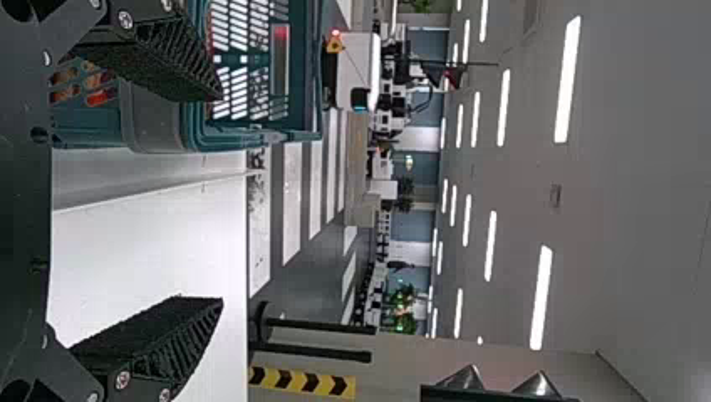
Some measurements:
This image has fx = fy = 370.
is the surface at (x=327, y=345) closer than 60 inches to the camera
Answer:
No
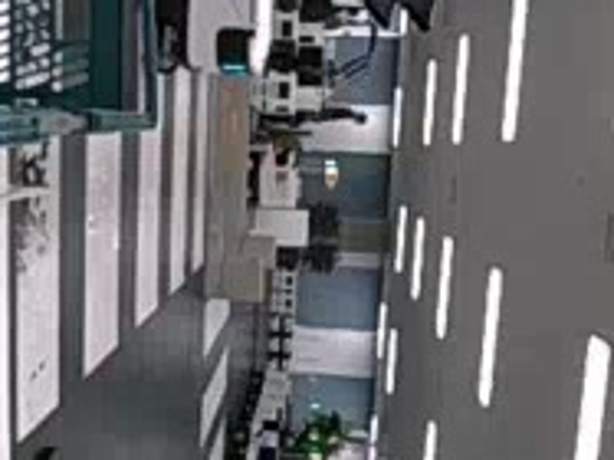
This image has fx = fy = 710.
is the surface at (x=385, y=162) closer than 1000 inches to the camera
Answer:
Yes
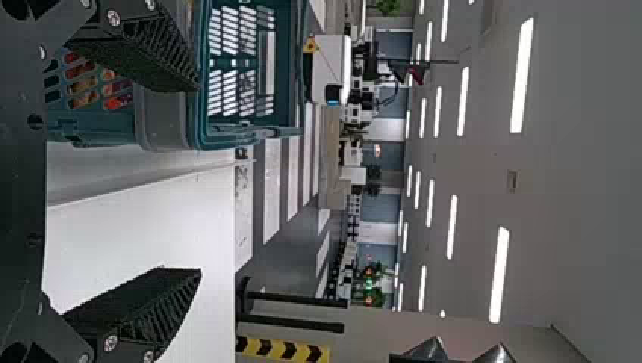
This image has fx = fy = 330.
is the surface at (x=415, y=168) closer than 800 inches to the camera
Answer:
Yes
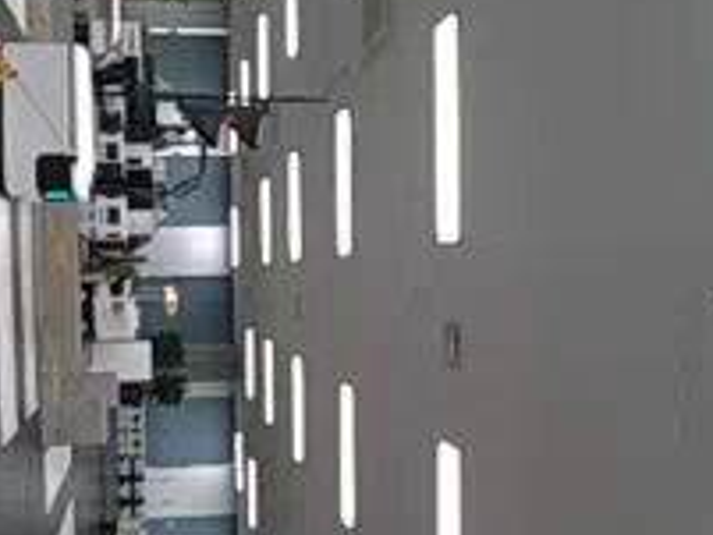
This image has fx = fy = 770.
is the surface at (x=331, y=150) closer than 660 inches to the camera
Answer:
Yes
